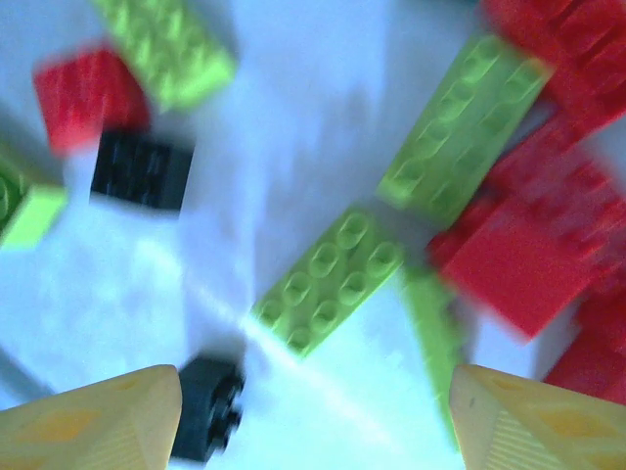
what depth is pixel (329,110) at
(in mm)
162 millimetres

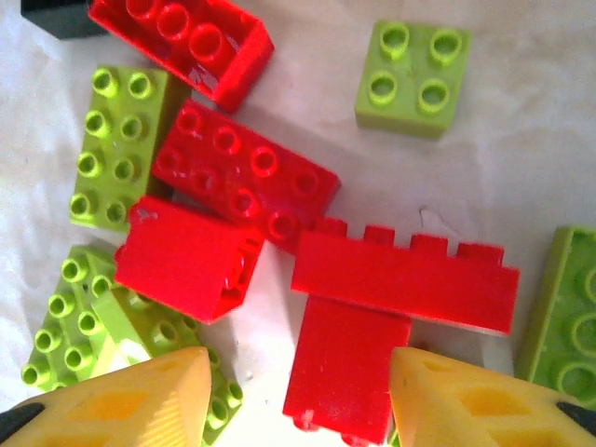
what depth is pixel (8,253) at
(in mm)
172 millimetres

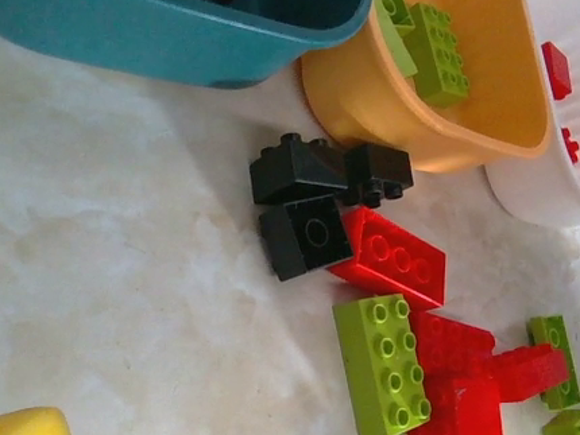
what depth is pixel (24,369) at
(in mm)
172 millimetres

